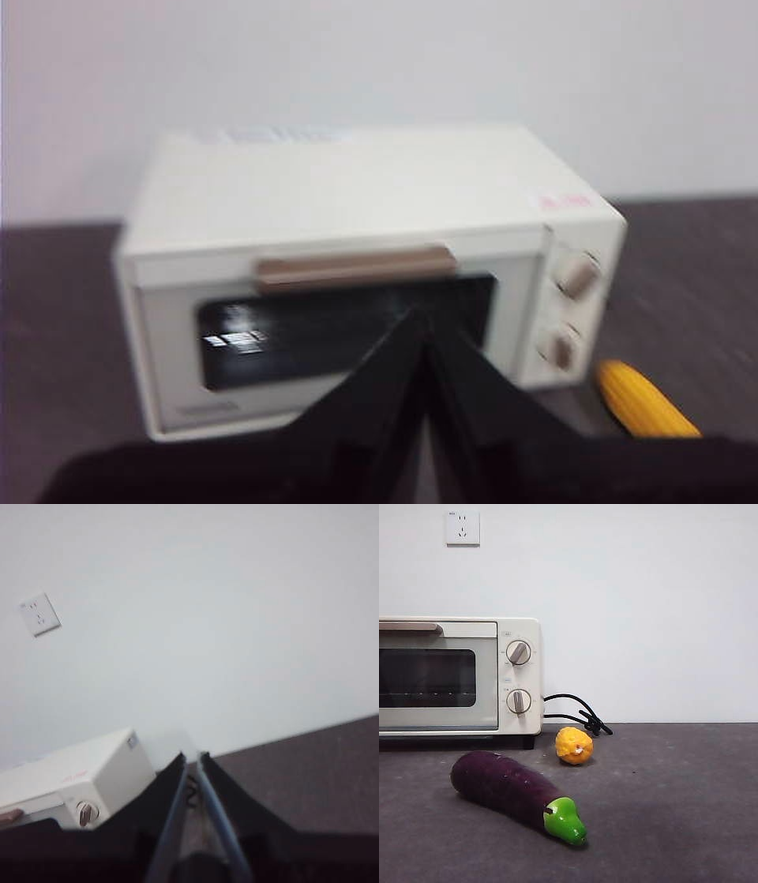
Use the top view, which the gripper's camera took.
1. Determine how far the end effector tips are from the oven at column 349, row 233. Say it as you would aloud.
twenty-eight centimetres
